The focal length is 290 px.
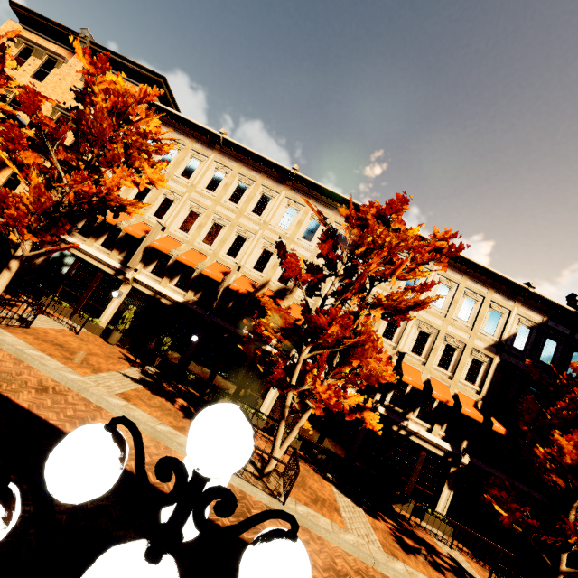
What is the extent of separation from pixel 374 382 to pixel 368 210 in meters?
6.15

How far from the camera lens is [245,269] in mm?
16688

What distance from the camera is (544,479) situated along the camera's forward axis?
9.93 metres

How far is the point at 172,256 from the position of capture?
16641 millimetres

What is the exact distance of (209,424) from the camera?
1.00 m

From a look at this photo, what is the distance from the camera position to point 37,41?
18750 mm

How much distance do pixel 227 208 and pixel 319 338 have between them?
452 inches

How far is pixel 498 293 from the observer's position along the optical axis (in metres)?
16.7

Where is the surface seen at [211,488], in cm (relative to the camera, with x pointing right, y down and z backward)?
(-28, 72, -104)

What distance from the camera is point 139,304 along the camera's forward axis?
16.0 meters

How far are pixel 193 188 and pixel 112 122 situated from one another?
7.02m

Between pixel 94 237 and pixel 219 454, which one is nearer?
pixel 219 454

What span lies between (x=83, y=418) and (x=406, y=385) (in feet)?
47.3

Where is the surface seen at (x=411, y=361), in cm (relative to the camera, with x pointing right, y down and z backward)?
(667, 396, -1574)

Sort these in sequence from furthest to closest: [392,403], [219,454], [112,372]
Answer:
1. [392,403]
2. [112,372]
3. [219,454]

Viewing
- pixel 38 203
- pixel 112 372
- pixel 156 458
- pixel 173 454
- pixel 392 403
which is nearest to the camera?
pixel 156 458

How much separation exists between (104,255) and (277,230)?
1008 centimetres

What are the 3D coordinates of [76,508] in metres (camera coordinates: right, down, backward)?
(-3.74, 3.85, -5.08)

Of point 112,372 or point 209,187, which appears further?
point 209,187

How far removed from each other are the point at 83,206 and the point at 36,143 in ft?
8.47

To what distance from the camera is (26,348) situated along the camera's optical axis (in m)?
9.55

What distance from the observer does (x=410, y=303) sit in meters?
10.3

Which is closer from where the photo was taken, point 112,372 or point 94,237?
point 112,372
